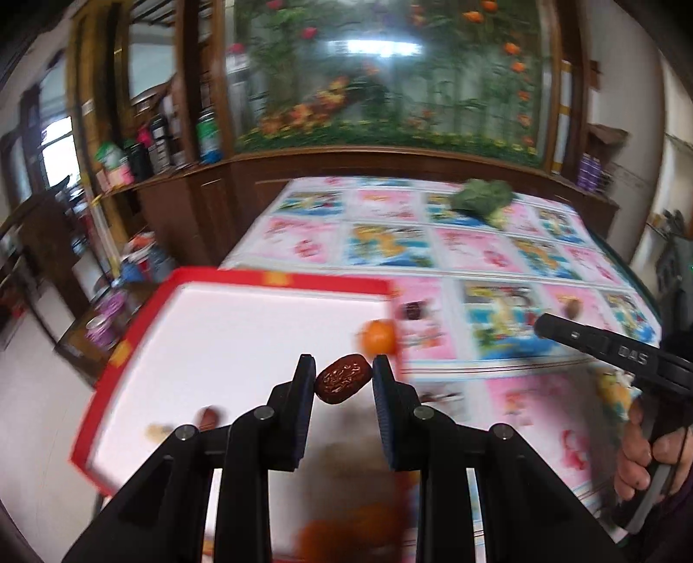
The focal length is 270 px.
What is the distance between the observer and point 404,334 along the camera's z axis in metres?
0.261

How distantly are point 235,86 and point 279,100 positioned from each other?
0.887ft

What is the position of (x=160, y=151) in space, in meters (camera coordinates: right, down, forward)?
(-1.138, -0.877, 1.194)

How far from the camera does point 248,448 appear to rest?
6.0cm

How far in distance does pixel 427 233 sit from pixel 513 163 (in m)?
1.206

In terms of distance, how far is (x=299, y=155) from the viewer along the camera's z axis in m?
1.174

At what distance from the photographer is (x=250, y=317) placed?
0.265 meters

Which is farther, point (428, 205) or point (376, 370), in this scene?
point (428, 205)

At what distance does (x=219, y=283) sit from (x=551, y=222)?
0.688 m

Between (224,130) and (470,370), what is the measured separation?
146.9cm

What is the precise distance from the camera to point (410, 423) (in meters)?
0.075

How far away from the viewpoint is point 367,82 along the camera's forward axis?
0.985m

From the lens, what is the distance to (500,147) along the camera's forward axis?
1.104m

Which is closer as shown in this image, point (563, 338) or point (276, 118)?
point (563, 338)

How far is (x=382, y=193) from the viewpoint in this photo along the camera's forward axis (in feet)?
1.785

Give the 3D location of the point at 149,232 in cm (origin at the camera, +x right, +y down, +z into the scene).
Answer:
(-132.6, -41.5, 143.8)

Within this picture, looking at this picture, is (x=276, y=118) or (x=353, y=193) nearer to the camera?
(x=353, y=193)

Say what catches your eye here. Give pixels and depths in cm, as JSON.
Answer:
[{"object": "wrinkled dark-red date", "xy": [342, 378], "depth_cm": 11.0}, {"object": "red-rimmed white tray", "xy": [243, 333], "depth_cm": 24.9}]
